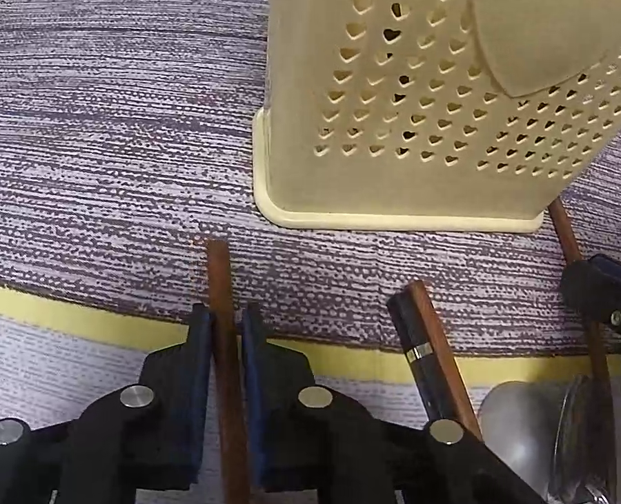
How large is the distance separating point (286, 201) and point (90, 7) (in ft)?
0.627

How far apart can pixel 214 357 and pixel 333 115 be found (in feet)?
0.254

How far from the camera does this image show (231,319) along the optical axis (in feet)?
0.417

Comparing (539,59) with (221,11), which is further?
(221,11)

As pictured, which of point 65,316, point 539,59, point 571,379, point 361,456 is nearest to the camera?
point 361,456

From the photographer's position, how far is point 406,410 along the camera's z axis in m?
0.127

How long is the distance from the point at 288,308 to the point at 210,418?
0.140ft

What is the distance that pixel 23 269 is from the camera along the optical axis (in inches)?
4.77

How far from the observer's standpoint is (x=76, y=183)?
142 mm

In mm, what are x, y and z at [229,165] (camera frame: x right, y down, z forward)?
(-31, -33, 160)

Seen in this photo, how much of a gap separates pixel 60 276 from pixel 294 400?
3.64 inches

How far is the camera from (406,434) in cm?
8.1

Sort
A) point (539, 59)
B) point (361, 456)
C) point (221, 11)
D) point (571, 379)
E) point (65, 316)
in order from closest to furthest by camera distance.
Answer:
point (361, 456) < point (539, 59) < point (65, 316) < point (571, 379) < point (221, 11)

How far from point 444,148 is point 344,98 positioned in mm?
39

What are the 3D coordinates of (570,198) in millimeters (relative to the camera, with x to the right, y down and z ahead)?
(140, -23, 192)

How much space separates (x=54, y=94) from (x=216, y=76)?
0.263 feet

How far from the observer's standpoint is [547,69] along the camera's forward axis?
0.309 ft

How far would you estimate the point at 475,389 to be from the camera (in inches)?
5.29

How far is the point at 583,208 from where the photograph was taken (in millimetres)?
191

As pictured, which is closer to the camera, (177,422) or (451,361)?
(177,422)

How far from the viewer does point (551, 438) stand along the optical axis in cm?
12.8

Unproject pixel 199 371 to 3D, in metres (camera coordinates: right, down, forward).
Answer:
(-0.024, 0.027, 0.091)
